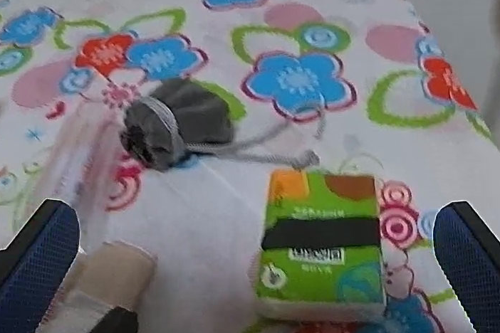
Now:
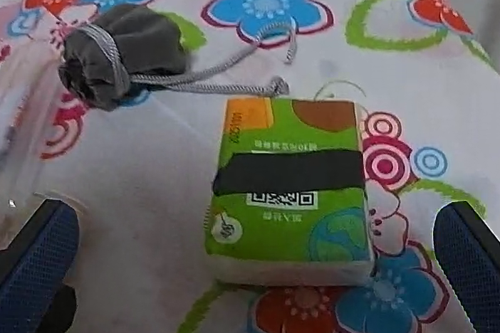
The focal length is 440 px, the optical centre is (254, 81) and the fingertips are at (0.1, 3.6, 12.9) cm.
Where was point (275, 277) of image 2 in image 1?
[307, 314]
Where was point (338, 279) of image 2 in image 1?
[357, 317]
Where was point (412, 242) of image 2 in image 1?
[417, 290]
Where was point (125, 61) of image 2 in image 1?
[182, 133]
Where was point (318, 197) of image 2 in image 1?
[345, 253]
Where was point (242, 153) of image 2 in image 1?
[284, 217]
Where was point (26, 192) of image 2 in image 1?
[95, 240]
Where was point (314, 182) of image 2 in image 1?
[341, 241]
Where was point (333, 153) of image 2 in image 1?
[357, 219]
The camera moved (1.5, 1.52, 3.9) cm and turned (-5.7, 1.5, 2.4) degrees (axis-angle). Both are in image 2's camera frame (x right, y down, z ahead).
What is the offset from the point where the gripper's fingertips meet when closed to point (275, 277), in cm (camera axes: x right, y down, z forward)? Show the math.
Same point in image 1: (307, 314)
Lens distortion: too large to triangulate
Depth ≈ 13.1 cm
Right of the camera ≈ 0.7 cm
Down from the camera ≈ 6.3 cm
Offset = (right, down, depth) - fingertips = (0.7, 6.3, 13.1) - (0.1, 3.6, 12.9) = (0.6, 2.7, 0.2) cm
Would the fingertips close on that exact spot? no
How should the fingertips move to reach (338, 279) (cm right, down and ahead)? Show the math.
Same point in image 1: (357, 317)
Lens distortion: too large to triangulate
Depth ≈ 13.1 cm
Right of the camera ≈ 2.7 cm
Down from the camera ≈ 6.5 cm
Offset = (right, down, depth) - fingertips = (2.7, 6.5, 13.1) - (0.1, 3.6, 12.9) = (2.6, 2.9, 0.2) cm
Would the fingertips close on that exact spot? no
